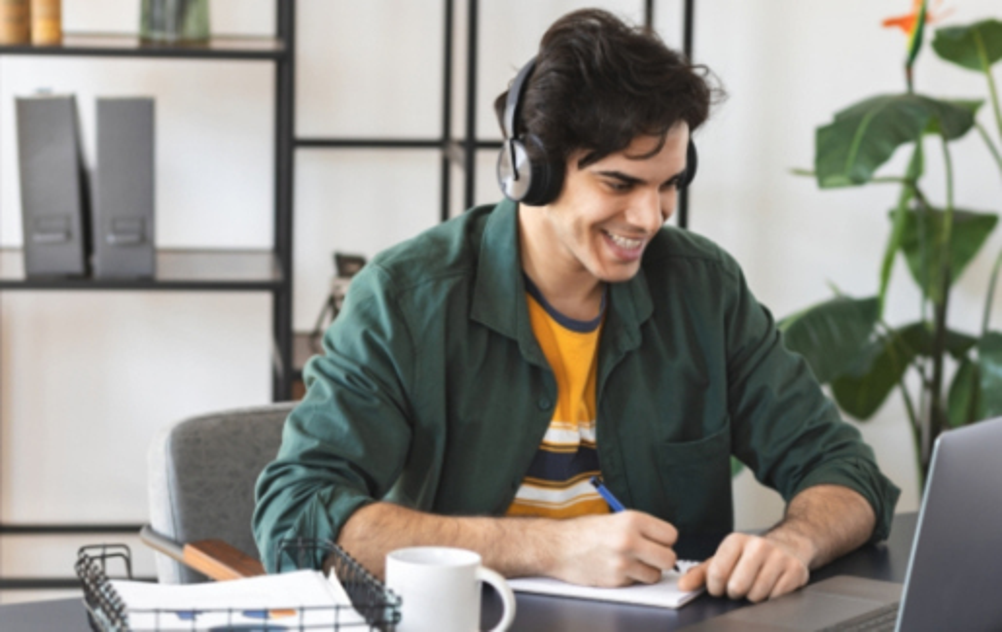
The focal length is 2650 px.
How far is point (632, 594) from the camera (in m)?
2.533
